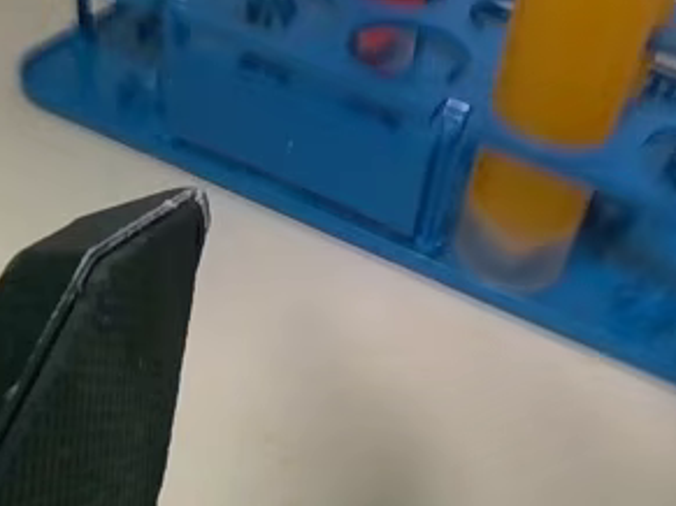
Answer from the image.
point (147, 326) camera depth:
9 centimeters.
more distant of point (607, 500) / point (15, 110):
Point (15, 110).
extra depth of point (554, 140) over point (105, 342):
10 centimeters.
point (561, 256) distance from viewpoint:
20 centimeters.
measured depth of point (593, 94):
17 centimeters.
